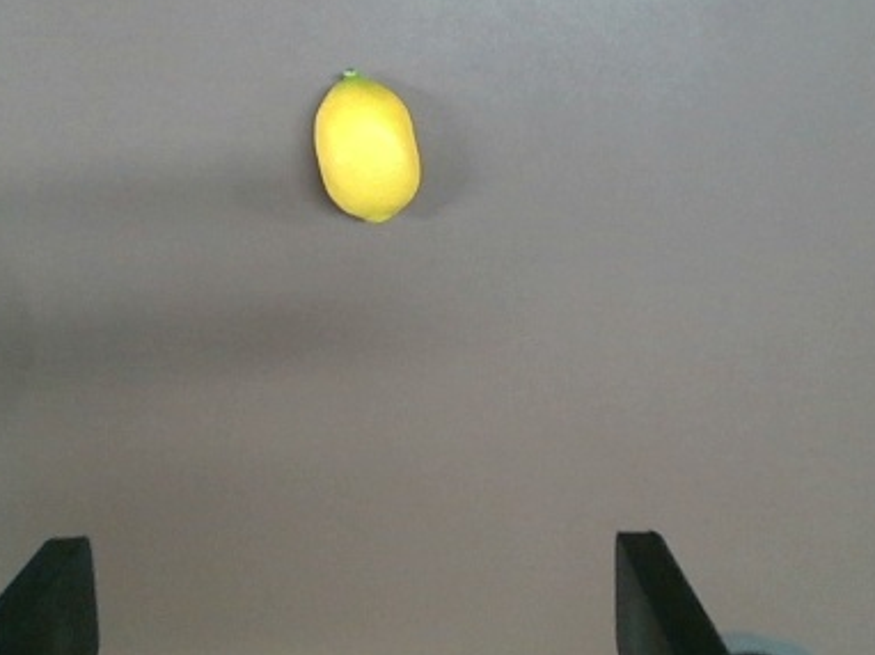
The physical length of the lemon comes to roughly 0.091m.
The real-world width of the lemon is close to 0.058m.
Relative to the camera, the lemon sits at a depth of 0.512m.
